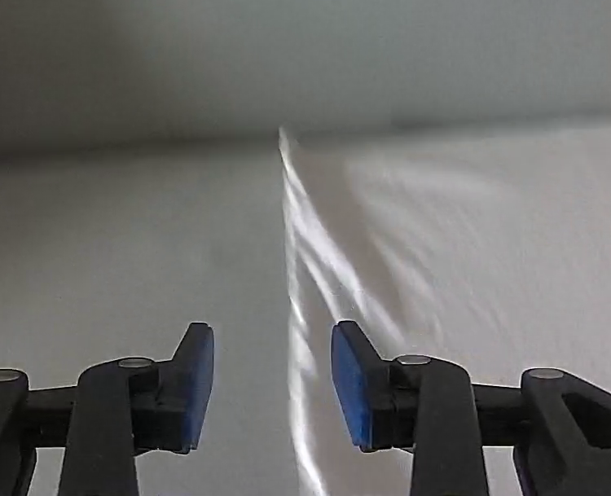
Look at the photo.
distance from camera to the white garment at 560,262	35 cm
the sofa seat at 79,238 camera depth	43 cm
closer to camera (pixel 117,6 vs pixel 347,287)	Pixel 347,287
nearest to cam (pixel 268,226|pixel 481,350)	Pixel 481,350
Euclidean distance the white garment at 560,262 to the sofa seat at 79,238	33 cm
pixel 545,101 depth estimate	44 cm
pixel 438,333/pixel 177,214 farther from lens	Pixel 177,214
pixel 545,101 ↔ pixel 268,226 distance	24 cm
